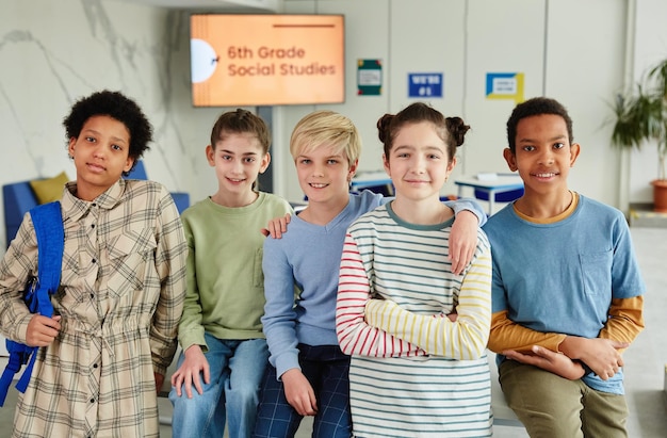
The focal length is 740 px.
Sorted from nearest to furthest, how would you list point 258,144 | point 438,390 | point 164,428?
1. point 438,390
2. point 258,144
3. point 164,428

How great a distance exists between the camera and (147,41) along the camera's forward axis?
7.18 meters

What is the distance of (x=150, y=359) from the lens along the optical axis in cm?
211

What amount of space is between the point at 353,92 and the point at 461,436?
671 cm

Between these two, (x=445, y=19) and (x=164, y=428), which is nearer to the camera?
(x=164, y=428)

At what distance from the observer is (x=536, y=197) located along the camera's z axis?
6.81 ft

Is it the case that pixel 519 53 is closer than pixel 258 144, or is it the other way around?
pixel 258 144

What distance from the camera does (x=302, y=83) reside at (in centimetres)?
771

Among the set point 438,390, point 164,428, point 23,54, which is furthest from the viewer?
point 23,54

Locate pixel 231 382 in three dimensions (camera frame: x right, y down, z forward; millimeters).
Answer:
(-281, 450, 2051)

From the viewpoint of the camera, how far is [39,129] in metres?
5.47

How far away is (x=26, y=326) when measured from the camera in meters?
2.03

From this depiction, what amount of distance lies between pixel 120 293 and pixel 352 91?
21.0 ft

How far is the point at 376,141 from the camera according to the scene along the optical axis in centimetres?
816

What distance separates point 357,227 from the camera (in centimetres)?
192

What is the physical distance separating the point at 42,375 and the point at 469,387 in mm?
1183

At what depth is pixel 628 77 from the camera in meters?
7.67

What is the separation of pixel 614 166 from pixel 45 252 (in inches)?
273

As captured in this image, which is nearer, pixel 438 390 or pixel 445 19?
pixel 438 390

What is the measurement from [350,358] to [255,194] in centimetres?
65

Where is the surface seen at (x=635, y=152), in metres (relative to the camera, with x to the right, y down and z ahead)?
(3.15, -0.69, 7.75)

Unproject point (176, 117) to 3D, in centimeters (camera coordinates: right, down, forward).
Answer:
(-163, -105, 769)

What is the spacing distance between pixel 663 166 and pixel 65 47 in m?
5.89
